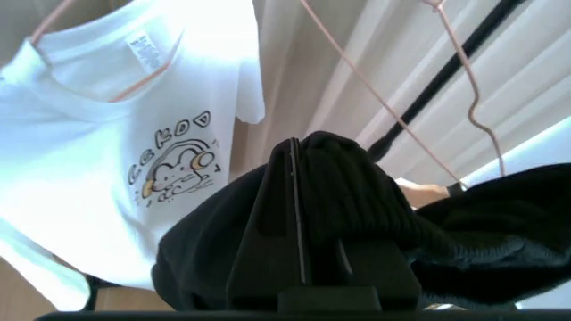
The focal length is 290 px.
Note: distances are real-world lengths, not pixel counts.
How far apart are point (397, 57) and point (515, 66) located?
14.41 inches

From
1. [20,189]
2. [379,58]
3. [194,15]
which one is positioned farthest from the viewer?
[379,58]

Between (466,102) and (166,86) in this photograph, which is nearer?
(166,86)

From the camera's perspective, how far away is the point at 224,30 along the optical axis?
0.43m

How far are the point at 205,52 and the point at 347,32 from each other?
0.36 metres

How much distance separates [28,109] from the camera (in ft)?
0.78

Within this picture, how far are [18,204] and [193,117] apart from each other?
256mm

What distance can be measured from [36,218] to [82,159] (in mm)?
75

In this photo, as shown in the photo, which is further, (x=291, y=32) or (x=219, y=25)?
(x=291, y=32)

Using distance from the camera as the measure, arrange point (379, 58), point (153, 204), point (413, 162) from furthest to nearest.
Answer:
point (413, 162) → point (379, 58) → point (153, 204)

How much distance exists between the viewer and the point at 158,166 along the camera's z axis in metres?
0.51

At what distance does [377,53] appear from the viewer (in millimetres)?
780

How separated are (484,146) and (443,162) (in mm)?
173

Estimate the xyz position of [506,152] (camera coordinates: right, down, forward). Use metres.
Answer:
(1.010, -0.043, 1.342)

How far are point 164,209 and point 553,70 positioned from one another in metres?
1.15

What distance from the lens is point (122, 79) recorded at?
31.6 cm

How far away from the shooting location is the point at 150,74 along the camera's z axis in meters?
0.34

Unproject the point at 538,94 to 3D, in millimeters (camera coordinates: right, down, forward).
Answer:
(829, -226, 962)

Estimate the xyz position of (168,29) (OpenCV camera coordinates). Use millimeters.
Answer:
(-141, -156, 338)

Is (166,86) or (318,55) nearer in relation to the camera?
(166,86)

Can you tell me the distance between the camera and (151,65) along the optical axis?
0.34 metres

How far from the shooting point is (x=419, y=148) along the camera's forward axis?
48.04 inches

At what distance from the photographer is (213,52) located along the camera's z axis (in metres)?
0.44
